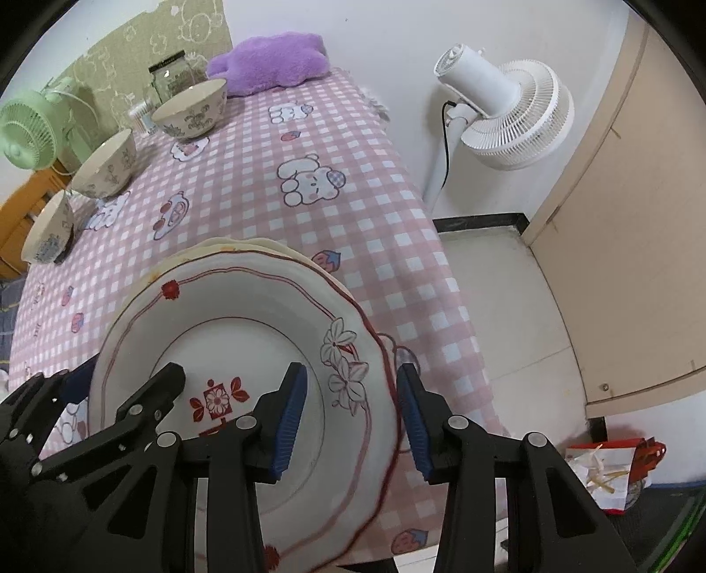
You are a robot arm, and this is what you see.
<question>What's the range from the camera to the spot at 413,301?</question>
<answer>0.191 m</answer>
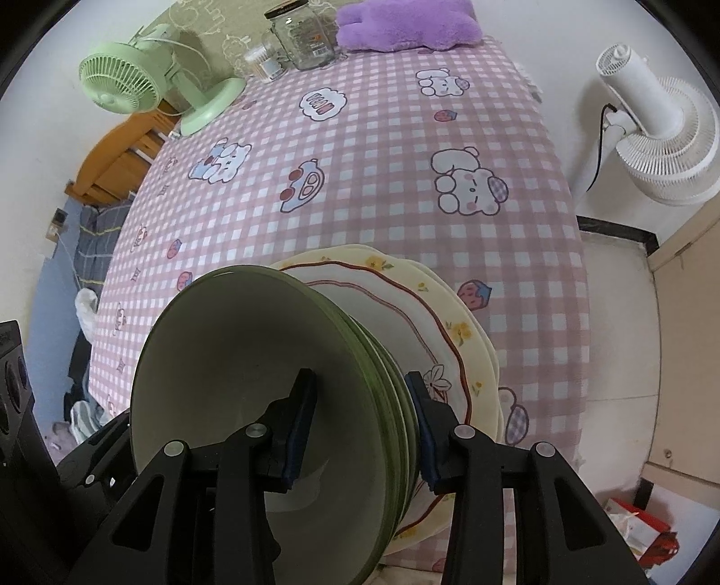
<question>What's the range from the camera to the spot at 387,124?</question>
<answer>0.248 m</answer>
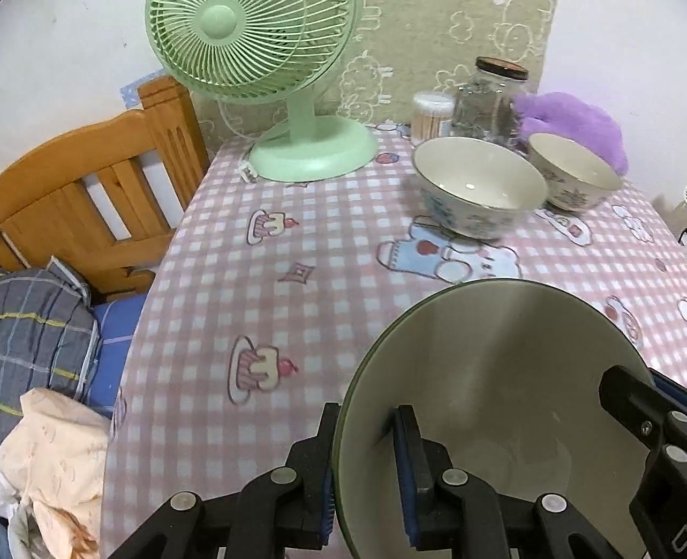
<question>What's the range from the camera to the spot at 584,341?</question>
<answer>0.106 m</answer>
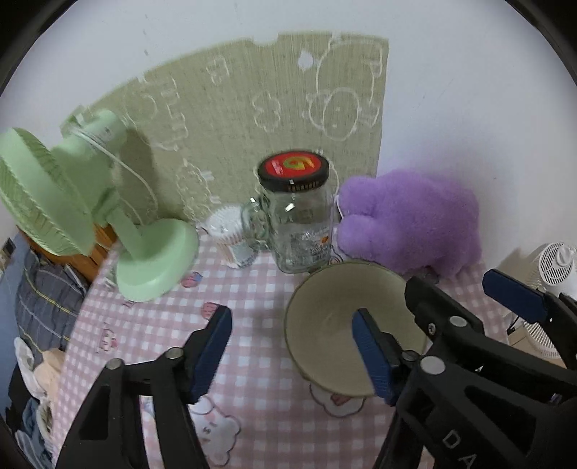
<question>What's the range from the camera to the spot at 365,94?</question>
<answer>0.205 m</answer>
